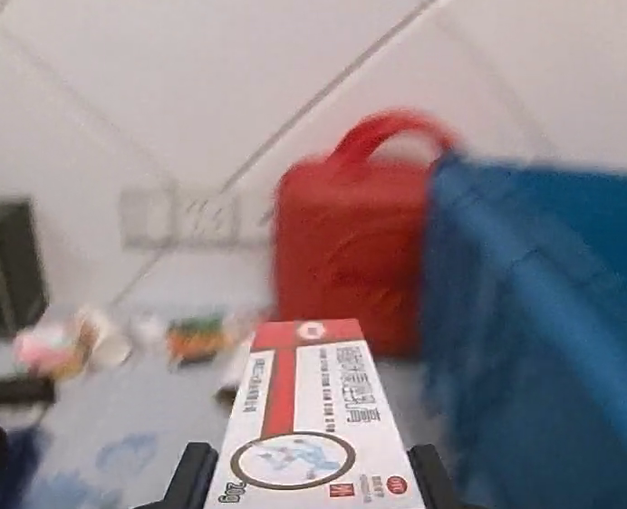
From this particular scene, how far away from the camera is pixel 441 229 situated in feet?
1.385

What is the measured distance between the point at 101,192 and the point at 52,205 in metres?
0.080

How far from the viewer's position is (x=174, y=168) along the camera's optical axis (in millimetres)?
717

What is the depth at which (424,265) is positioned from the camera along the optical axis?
1.594ft

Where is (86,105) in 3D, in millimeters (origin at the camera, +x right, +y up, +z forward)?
(-294, 200, 673)

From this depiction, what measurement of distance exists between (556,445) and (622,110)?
64.3 centimetres

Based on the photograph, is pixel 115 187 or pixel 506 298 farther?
pixel 115 187

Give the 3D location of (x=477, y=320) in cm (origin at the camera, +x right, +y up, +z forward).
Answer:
(10.5, -4.1, 34.9)

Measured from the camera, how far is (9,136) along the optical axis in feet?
2.229

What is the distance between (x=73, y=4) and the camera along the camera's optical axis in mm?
617

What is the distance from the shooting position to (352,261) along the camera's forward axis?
0.605 metres

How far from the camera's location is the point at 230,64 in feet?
2.187

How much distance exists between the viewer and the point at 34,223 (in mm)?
735

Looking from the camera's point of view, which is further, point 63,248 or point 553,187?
point 63,248

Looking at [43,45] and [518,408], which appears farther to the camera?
[43,45]

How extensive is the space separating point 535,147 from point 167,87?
494mm

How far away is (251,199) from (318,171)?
5.82 inches

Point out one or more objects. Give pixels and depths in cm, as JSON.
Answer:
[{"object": "blue fabric bin", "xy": [559, 383], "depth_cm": 23.3}]
